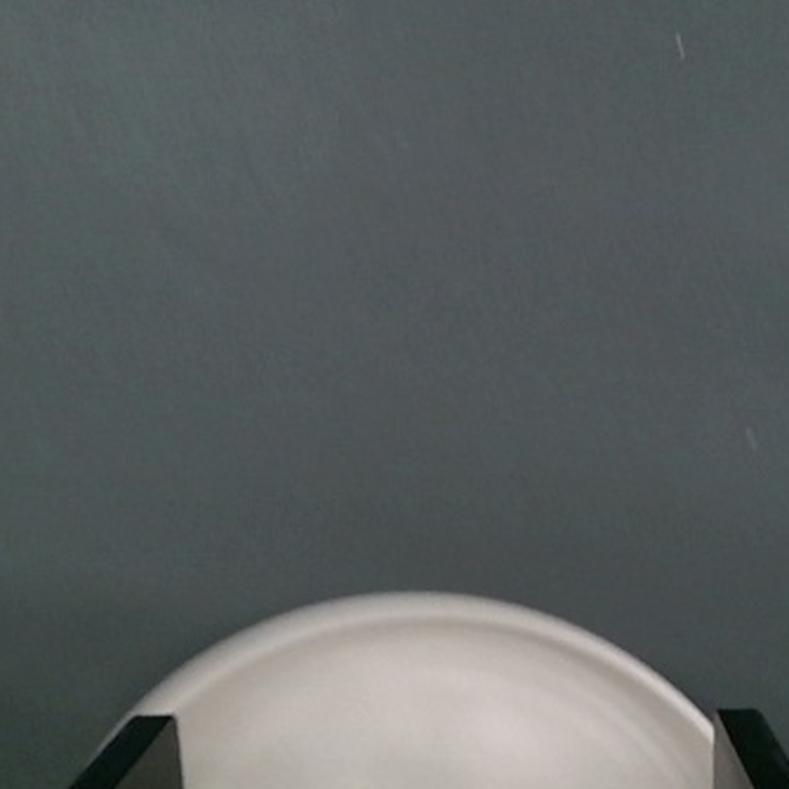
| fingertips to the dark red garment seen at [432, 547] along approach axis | No dark red garment in view |
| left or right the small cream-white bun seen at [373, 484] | Not in the image |
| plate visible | True |
